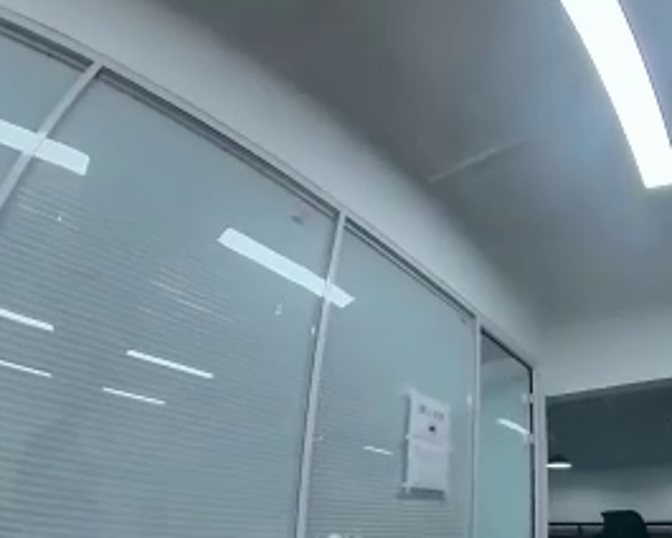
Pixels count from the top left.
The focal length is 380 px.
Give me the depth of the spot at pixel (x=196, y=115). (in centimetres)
Maybe 147.5 centimetres.
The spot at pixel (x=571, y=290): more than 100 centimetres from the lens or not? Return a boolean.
true
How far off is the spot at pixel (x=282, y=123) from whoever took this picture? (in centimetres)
176.6 centimetres, roughly.
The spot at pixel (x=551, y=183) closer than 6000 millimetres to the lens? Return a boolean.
true
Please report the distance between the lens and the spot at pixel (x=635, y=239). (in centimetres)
231.1 centimetres from the camera.
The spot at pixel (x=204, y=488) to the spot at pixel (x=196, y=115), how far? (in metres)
Roughly 1.245 metres.
